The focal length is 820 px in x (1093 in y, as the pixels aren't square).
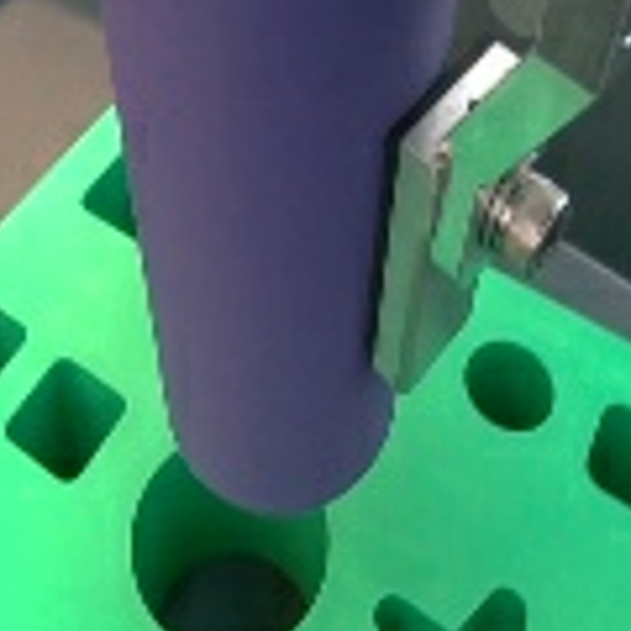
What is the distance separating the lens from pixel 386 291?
0.129 m

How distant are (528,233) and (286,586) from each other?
0.168 metres

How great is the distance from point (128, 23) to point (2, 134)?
30.0 centimetres

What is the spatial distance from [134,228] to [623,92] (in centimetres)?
18.9

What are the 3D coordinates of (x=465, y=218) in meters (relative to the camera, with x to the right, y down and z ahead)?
(0.020, -0.010, 0.115)

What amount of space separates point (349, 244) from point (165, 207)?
2.7 cm

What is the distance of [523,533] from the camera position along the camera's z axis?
0.221 meters

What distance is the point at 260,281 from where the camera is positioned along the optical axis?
0.395 feet

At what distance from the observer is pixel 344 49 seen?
0.329ft

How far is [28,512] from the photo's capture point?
0.215 m

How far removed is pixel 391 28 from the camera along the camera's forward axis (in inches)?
4.04

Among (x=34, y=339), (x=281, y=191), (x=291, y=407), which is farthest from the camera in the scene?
(x=34, y=339)

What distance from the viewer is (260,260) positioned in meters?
0.118

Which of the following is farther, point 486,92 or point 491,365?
point 491,365

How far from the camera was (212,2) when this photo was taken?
96 mm

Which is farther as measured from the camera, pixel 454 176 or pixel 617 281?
pixel 617 281

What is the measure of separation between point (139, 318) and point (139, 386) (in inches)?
0.83

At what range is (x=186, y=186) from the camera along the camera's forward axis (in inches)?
4.46

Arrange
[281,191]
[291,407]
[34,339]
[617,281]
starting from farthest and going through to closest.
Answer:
[617,281], [34,339], [291,407], [281,191]

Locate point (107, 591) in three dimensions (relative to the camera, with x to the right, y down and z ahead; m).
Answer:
(-0.053, 0.053, 0.205)

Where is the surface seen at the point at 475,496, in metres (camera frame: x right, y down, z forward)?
(0.044, 0.037, 0.227)

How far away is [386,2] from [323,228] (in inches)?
1.03
